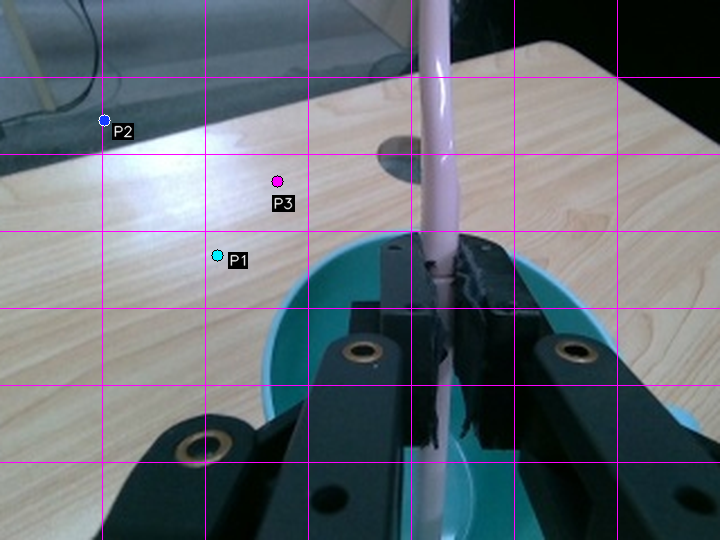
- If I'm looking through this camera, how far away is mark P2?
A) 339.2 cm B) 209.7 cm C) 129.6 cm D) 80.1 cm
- C
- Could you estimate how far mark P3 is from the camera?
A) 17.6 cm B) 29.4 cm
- B
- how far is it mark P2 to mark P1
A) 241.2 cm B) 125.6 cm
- B
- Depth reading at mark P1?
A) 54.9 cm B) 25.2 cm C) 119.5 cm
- B
